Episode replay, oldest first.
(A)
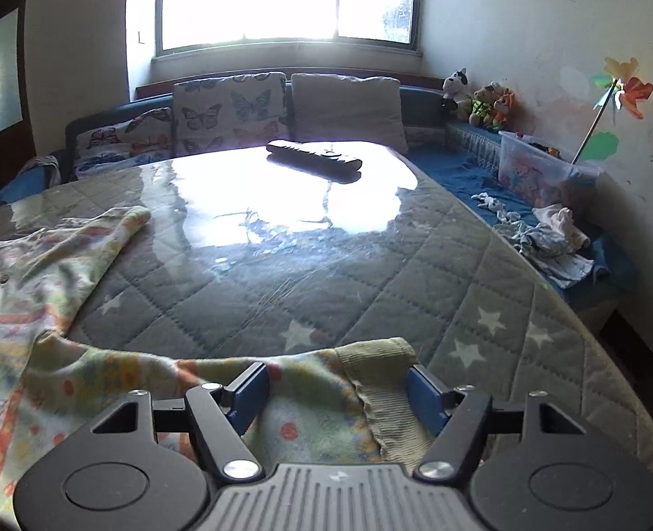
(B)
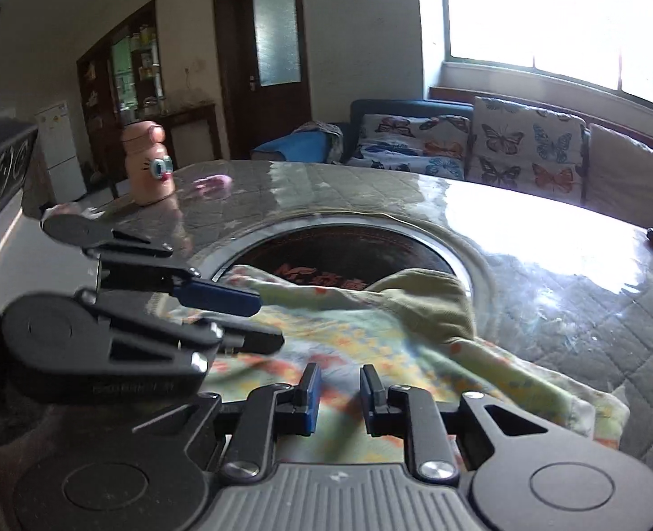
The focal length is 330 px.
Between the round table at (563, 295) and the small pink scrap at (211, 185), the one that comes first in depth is the round table.
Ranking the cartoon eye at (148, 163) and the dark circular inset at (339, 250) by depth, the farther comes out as the cartoon eye.
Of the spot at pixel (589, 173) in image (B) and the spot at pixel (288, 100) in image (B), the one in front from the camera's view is the spot at pixel (589, 173) in image (B).
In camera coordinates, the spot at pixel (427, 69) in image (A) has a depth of 2.20 m.
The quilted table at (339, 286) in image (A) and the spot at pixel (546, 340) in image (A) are 0.15 m apart.
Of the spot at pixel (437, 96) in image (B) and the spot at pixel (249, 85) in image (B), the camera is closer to the spot at pixel (437, 96) in image (B).
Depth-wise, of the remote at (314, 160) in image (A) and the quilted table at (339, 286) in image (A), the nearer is the quilted table.
